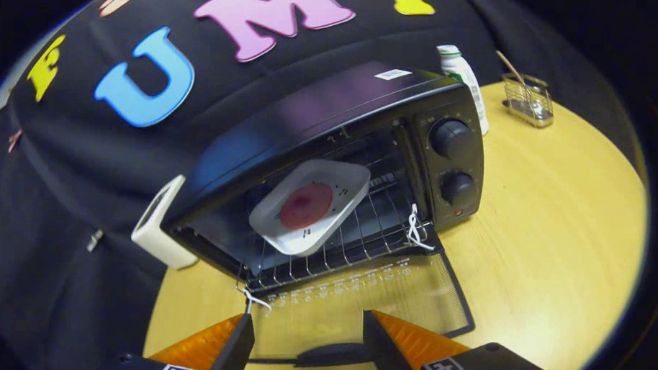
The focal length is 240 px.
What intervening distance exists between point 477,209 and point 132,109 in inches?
33.68

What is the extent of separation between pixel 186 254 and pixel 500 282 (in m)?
0.55

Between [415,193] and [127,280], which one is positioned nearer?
[415,193]

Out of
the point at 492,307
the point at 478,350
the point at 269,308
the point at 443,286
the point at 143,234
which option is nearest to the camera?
the point at 478,350

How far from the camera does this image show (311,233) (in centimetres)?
24.9

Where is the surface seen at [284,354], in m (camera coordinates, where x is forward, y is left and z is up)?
(0.217, 0.051, -0.240)

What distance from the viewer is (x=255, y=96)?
58.5 centimetres

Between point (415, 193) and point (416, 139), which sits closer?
point (416, 139)

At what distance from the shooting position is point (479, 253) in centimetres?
22.2

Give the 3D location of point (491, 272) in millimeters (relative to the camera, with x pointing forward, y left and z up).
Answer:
(198, -183, -99)

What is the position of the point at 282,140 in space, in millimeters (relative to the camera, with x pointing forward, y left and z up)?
(192, 38, 43)

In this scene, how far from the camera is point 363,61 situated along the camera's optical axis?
1.881ft

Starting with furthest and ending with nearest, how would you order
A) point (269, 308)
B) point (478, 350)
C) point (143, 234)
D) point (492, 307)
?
1. point (143, 234)
2. point (269, 308)
3. point (492, 307)
4. point (478, 350)

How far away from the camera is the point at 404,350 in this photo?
7.9 cm

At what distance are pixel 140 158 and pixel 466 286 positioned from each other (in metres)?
0.85

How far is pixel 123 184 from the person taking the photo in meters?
0.56

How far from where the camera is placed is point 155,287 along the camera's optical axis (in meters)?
0.64

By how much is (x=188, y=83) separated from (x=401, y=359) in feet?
2.42

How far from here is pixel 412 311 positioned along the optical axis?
8.16 inches

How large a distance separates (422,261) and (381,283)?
56 millimetres

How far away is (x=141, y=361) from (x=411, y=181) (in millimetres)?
240

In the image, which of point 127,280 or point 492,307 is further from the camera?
point 127,280

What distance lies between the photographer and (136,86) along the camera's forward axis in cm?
45.9
